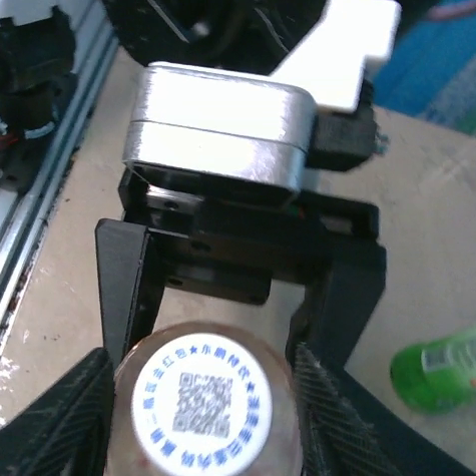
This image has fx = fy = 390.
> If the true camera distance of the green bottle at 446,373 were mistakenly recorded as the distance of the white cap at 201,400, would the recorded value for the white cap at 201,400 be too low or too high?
too high
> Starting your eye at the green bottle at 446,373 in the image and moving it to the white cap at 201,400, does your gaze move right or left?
left
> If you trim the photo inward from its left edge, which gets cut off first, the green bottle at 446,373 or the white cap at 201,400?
the white cap
